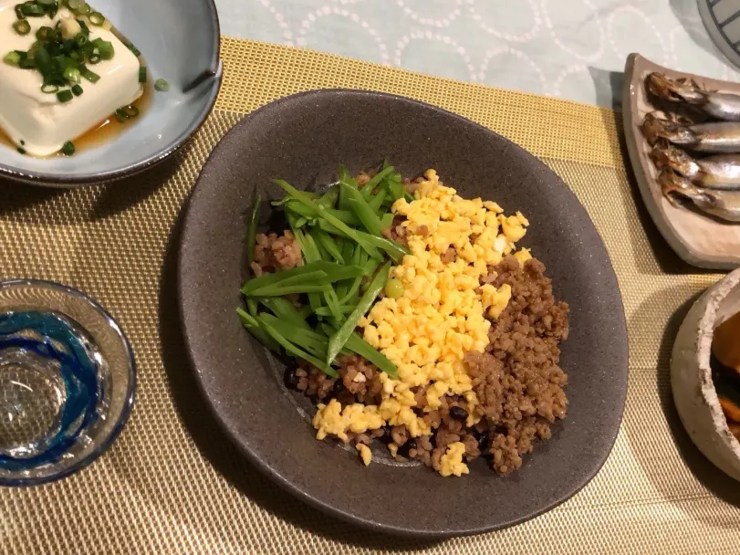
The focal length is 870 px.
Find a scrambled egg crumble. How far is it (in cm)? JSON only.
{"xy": [433, 312], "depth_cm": 37.3}
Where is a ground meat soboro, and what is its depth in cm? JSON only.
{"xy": [522, 366], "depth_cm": 37.7}
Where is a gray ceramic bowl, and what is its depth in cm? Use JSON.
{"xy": [288, 415], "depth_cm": 34.4}
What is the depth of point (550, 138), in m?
0.476
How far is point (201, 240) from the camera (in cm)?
33.3
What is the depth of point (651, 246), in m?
0.475
